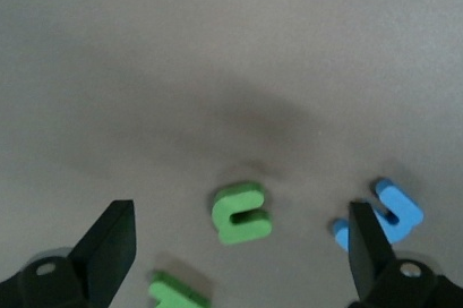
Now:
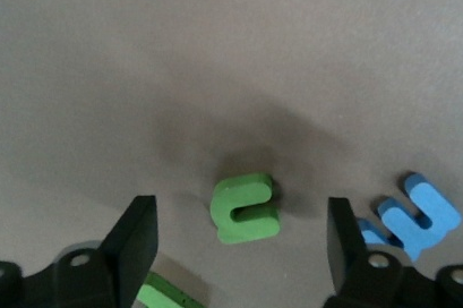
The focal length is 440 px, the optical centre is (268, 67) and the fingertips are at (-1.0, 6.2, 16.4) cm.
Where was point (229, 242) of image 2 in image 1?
[228, 243]
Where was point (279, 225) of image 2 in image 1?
[270, 227]
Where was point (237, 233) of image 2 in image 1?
[235, 234]
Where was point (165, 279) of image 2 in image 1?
[174, 276]
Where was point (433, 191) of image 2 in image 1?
[399, 193]
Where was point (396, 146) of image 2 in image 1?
[368, 156]
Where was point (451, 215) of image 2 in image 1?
[415, 213]
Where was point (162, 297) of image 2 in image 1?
[172, 292]
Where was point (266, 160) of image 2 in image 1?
[257, 168]
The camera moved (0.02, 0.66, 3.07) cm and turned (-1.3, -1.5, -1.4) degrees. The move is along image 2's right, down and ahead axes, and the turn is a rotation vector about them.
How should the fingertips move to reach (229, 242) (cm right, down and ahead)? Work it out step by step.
Match in image 1: (228, 243)
Lens distortion: small
Corrected for the turn = (228, 243) rotated by (1.3, 1.5, 1.4) degrees = (236, 230)
Shift in y = 230 - 242 = -12 px
Pixels from centre = 230 - 67 = 163 px
Depth = (focal length × move down - pixels from centre × move ahead) / shift = (440 × 0.66 - 163 × 3.07) / (-12) = (290.4 - 500.41) / (-12) = -210.01 / (-12) = 17.5 cm
Right of the camera = (x - centre x) × depth / focal length = (229 - 268) × 17.5 / 440 = -1.6 cm
Down from the camera = (y - centre y) × depth / focal length = (242 - 67) × 17.5 / 440 = 7.0 cm
Offset = (right, down, depth) - fingertips = (-1.6, 7.0, 17.5) - (-1.0, 6.2, 16.4) = (-0.6, 0.8, 1.1) cm
Is that point where the fingertips would close? maybe
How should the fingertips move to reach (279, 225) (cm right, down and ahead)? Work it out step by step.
Match in image 1: (270, 227)
Lens distortion: small
Corrected for the turn = (270, 227) rotated by (1.3, 1.5, 1.4) degrees = (278, 216)
Shift in y = 216 - 225 = -9 px, too small to triangulate
Estimated depth ≈ 16.5 cm
Right of the camera = (x - centre x) × depth / focal length = (279 - 268) × 16.5 / 440 = 0.4 cm
Down from the camera = (y - centre y) × depth / focal length = (225 - 67) × 16.5 / 440 = 5.9 cm
Offset = (right, down, depth) - fingertips = (0.4, 5.9, 16.5) - (-1.0, 6.2, 16.4) = (1.4, -0.3, 0.1) cm
Is that point where the fingertips would close? yes
